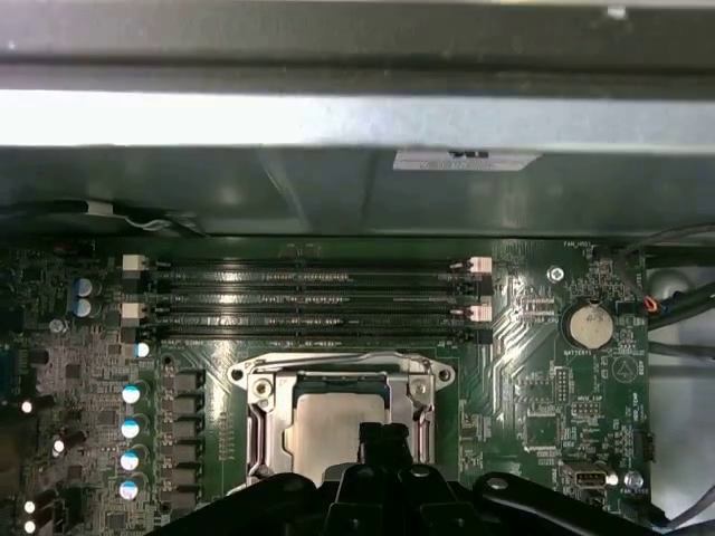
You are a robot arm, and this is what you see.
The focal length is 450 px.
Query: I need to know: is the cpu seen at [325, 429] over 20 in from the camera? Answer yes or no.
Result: No.
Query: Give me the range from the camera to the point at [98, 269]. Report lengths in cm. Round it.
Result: Approximately 20 cm.
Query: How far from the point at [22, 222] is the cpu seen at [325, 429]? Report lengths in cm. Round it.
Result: That's roughly 15 cm.
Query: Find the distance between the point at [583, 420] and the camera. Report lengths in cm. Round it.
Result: Maybe 20 cm.
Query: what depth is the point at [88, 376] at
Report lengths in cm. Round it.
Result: Close to 20 cm.
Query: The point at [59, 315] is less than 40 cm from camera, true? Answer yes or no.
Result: Yes.
